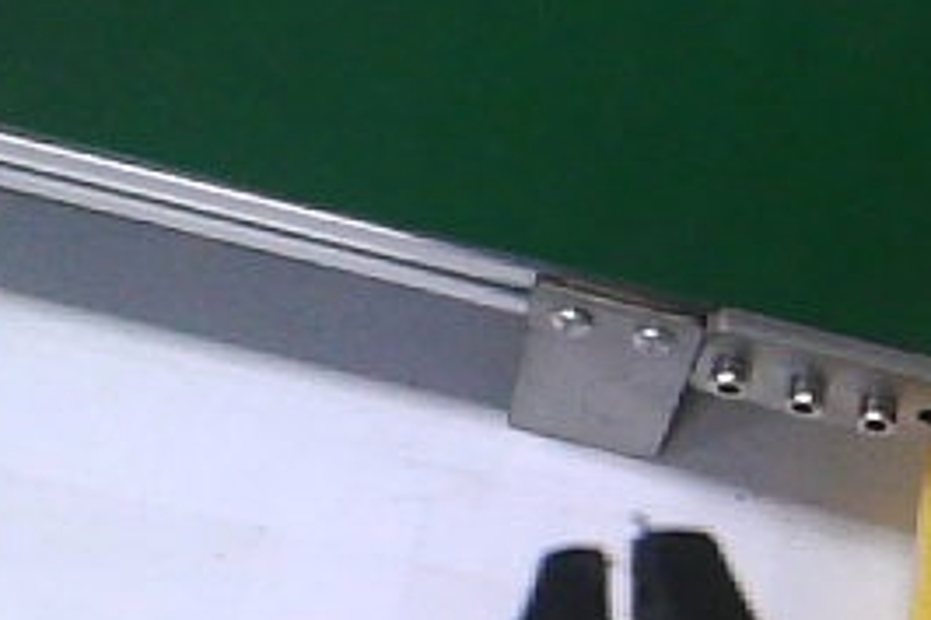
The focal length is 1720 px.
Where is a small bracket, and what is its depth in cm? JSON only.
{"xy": [610, 359], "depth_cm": 33.6}
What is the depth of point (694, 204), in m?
0.330
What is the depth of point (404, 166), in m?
0.326
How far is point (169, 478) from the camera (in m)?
0.363
